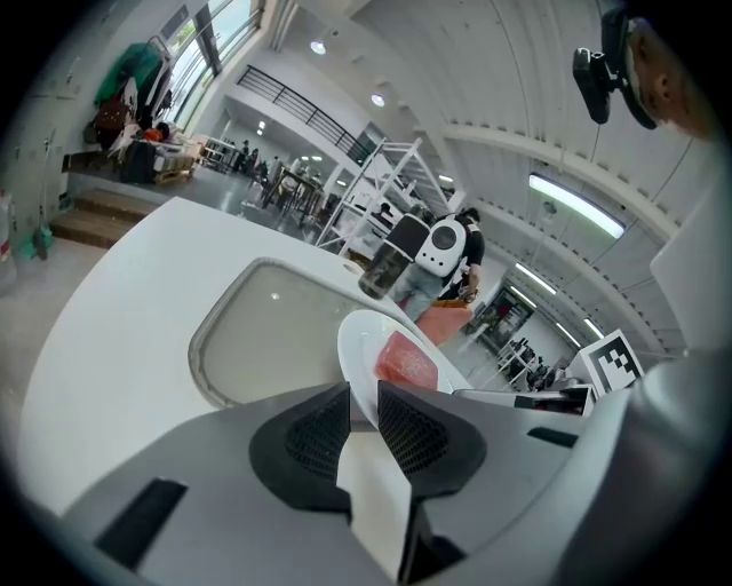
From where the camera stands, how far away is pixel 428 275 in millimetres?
1323

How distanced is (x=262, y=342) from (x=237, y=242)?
221 mm

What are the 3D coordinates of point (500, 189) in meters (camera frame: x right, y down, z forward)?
(2.223, -1.733, 2.165)

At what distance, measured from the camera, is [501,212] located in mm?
2600

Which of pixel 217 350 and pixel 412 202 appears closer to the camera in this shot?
pixel 217 350

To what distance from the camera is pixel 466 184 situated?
257.3cm

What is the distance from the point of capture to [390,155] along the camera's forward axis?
1714 millimetres

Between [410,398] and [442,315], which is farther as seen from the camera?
[442,315]

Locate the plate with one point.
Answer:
[356, 343]

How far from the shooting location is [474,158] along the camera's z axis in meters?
1.973

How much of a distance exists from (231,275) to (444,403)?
253 millimetres

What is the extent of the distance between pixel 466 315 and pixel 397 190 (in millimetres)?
1404

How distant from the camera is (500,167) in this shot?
1750mm

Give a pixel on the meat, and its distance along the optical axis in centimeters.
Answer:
(407, 361), 13.8 centimeters

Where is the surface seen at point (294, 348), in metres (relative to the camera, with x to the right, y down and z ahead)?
(-0.073, 0.056, 0.167)

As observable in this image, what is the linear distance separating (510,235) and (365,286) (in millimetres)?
4122

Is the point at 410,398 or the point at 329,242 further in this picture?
the point at 329,242

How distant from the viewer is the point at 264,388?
0.115 m

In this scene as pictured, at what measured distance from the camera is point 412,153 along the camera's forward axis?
4.533ft
